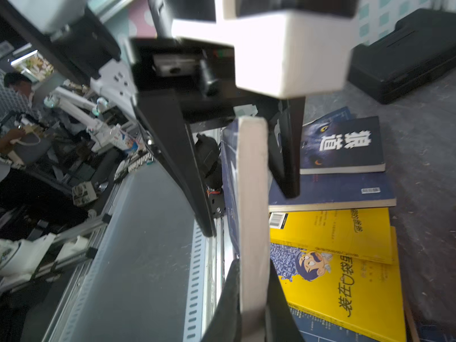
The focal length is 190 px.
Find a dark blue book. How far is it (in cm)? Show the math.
Location: (331, 191)
Edge pixels: (331, 173), (332, 209)
Size in the image = √((332 - 331)² + (209 - 173)²) = 36 px
Real size ≈ 6.9 cm
Depth = focal length · real size / size in the image = 190 · 6.9 / 36 = 36.4 cm
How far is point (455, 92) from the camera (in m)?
0.39
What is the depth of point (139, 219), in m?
0.61
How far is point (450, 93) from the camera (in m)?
0.40
